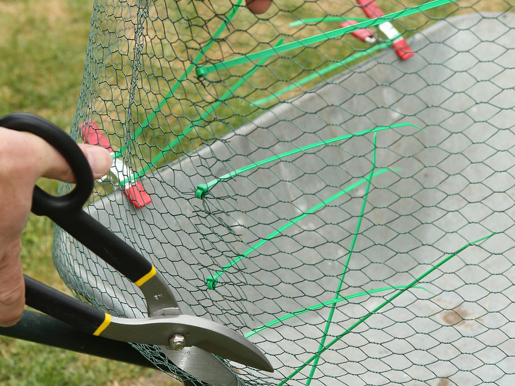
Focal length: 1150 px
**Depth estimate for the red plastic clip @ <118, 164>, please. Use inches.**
31.3 in.

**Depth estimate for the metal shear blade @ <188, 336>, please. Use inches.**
26.9 in.

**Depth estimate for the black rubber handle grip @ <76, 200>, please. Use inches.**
24.6 in.

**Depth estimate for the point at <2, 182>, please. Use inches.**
22.8 in.

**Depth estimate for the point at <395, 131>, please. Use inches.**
36.9 in.

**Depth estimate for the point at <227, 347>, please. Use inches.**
27.2 in.

